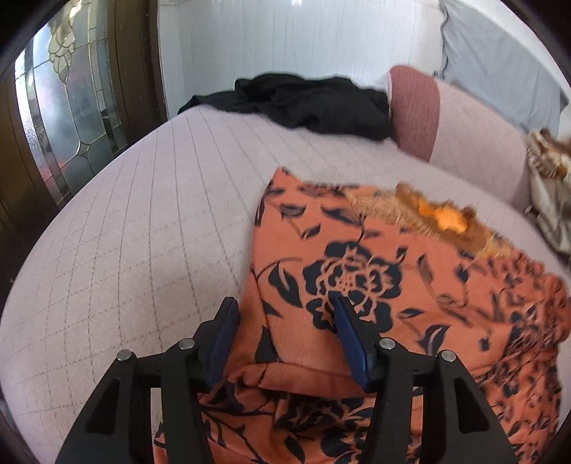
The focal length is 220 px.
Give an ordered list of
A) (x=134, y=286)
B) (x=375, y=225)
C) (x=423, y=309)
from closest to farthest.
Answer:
(x=423, y=309) → (x=134, y=286) → (x=375, y=225)

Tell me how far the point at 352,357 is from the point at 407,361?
2.3cm

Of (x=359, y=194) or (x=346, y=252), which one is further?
(x=359, y=194)

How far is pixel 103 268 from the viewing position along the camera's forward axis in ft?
0.508

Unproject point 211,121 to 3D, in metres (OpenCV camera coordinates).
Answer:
(-0.147, -0.246, 0.370)

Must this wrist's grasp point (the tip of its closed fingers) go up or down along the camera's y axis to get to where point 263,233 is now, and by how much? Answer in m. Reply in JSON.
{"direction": "up", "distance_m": 0.043}

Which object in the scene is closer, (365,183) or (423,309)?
(423,309)

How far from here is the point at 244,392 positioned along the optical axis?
0.084 meters

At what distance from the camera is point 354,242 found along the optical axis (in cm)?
16.0

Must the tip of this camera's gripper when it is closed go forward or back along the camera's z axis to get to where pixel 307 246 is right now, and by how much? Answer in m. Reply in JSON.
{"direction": "forward", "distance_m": 0.023}

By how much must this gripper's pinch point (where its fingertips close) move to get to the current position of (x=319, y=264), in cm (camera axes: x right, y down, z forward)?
(2.3, -2.2, 1.2)

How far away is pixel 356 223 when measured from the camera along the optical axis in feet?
0.576

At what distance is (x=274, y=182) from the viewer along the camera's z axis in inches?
7.66

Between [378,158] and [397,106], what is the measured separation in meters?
0.201

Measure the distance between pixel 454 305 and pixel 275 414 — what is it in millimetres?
151

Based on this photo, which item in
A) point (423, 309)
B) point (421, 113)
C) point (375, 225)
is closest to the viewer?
point (423, 309)

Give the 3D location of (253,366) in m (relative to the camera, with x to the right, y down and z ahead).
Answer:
(-0.015, 0.057, 0.091)

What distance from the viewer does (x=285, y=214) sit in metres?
0.173

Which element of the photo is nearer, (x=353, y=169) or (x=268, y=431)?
(x=268, y=431)

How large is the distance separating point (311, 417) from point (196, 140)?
391 mm

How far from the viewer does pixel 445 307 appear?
129mm

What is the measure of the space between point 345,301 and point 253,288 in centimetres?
5.5

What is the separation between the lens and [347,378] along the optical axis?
0.089 m

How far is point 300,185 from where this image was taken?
0.199 m

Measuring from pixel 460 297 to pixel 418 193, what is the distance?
148 mm

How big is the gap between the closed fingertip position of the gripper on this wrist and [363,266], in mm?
59

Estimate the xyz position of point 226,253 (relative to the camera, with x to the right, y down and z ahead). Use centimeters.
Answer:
(-4.8, 0.7, 17.6)
